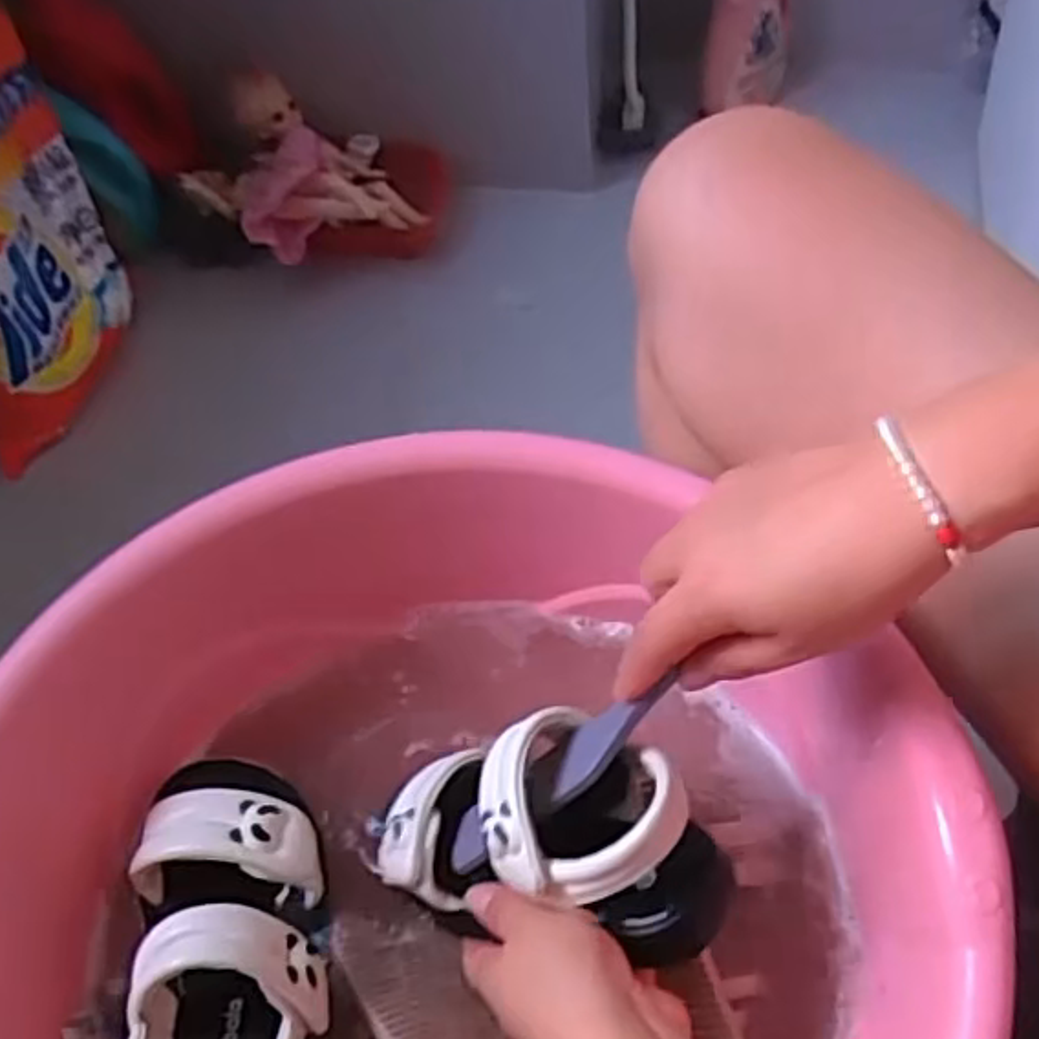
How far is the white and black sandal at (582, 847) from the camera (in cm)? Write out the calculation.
Edge pixels: (373, 867), (732, 867)
Real span ≈ 17.1 cm
Apparent span = 732 - 373 = 359 px
Focal length ≈ 1030 px
Distance from the camera = focal length · real span / apparent span = 1030 · 17.1 / 359 = 49.1 cm
